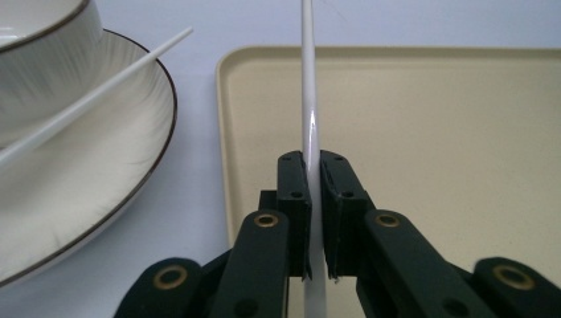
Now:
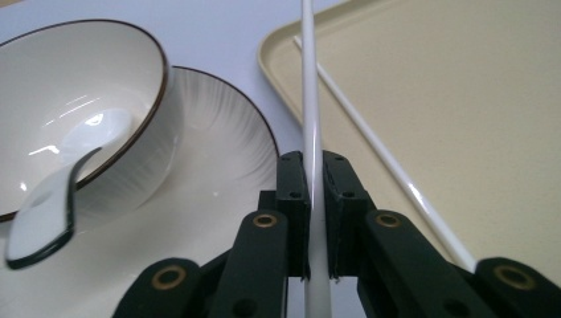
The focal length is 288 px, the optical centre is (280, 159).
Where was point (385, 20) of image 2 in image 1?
[364, 77]
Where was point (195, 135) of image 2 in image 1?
[113, 111]
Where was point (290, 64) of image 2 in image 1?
[250, 82]
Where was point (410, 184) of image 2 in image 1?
hidden
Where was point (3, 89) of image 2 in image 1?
out of view
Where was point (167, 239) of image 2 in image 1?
[11, 200]
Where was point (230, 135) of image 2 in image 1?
[145, 122]
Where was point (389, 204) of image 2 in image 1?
hidden
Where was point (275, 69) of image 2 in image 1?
[233, 82]
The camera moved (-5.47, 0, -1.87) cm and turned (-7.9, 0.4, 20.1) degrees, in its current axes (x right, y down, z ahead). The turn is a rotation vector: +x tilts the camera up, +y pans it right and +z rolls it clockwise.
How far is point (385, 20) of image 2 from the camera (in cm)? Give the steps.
Same point in image 1: (364, 77)
Lens distortion: small
Corrected for the turn = (364, 77) rotated by (7.9, -0.4, -20.1) degrees = (324, 7)
Disparity in x = 324 - 385 = -61 px
Pixels from centre = 324 - 280 = 44 px
Depth = (focal length · move right - pixels from centre · move ahead) / disparity = (288 · (-5.47) - 44 · (-1.87)) / (-61) = (-1575.36 - (-82.28)) / (-61) = -1493.08 / (-61) = 24.5 cm
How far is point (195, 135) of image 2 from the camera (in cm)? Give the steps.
Same point in image 1: (113, 111)
Lens distortion: small
Corrected for the turn = (113, 111) rotated by (7.9, -0.4, -20.1) degrees = (94, 133)
Disparity in x = 94 - 195 = -101 px
Pixels from centre = 94 - 280 = -186 px
Depth = (focal length · move right - pixels from centre · move ahead) / disparity = (288 · (-5.47) - (-186) · (-1.87)) / (-101) = (-1575.36 - 347.82) / (-101) = -1923.18 / (-101) = 19.0 cm
